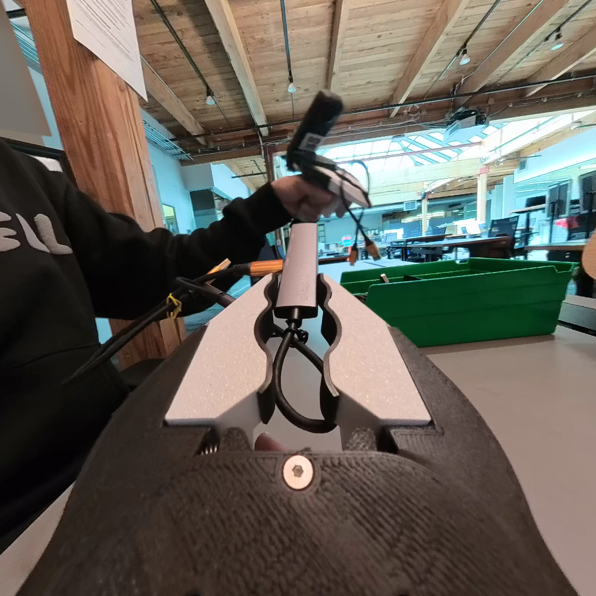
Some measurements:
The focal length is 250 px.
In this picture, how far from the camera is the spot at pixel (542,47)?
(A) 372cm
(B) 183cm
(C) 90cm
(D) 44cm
A
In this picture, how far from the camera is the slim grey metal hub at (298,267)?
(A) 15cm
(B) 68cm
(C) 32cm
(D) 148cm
A
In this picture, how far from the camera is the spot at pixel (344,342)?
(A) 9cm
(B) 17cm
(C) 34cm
A
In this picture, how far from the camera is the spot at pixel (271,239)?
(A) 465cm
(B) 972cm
A
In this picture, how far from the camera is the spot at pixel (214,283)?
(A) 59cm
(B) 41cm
B
